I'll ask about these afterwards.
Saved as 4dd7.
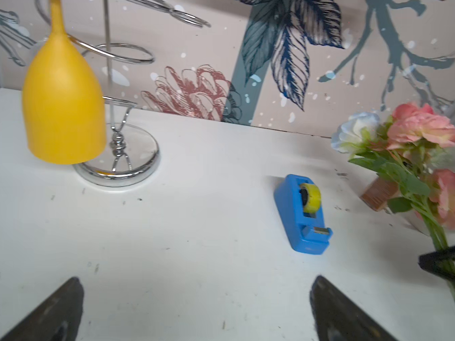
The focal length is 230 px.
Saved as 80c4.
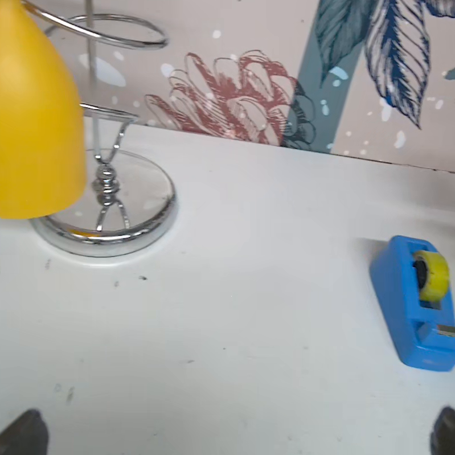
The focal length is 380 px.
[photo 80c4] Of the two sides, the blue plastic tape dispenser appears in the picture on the right.
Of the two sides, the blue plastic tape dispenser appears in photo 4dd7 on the right.
